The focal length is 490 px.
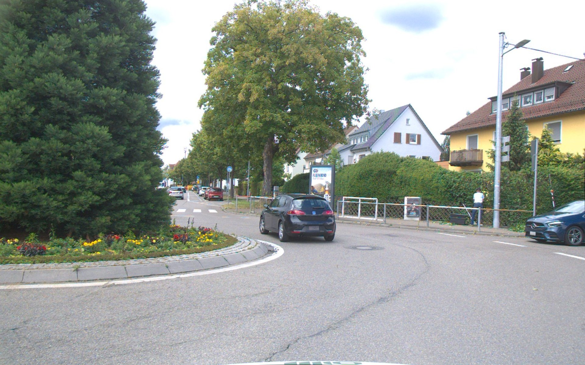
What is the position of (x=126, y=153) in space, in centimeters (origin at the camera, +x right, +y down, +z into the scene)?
(-416, -62, 1201)

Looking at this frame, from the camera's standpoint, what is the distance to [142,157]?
40.5ft

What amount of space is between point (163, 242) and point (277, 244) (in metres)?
4.32

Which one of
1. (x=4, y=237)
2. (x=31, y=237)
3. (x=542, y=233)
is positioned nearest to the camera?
(x=31, y=237)

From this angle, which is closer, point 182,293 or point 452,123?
point 182,293

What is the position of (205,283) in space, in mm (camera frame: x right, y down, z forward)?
(-1496, 1611, 8011)

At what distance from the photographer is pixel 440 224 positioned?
2276cm

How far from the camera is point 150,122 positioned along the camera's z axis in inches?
539

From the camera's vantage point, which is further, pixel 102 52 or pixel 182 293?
pixel 102 52

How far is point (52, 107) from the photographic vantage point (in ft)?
36.0

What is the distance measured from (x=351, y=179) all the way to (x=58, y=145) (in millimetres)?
18399

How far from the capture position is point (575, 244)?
1604 cm

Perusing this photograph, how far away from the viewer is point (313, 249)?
44.3 ft

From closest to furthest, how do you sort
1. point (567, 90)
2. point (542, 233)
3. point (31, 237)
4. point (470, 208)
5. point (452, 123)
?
1. point (31, 237)
2. point (542, 233)
3. point (470, 208)
4. point (567, 90)
5. point (452, 123)

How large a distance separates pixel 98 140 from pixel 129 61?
3370mm

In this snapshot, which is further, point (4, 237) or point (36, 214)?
point (4, 237)

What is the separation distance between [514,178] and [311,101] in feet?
54.7

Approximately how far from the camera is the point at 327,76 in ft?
112

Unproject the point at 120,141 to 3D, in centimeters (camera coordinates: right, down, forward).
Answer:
(-433, -88, 1203)

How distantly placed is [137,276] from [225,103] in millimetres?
25685

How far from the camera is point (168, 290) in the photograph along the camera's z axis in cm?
746

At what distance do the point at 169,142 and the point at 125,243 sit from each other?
12.7ft

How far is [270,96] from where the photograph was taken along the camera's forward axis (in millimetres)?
38924
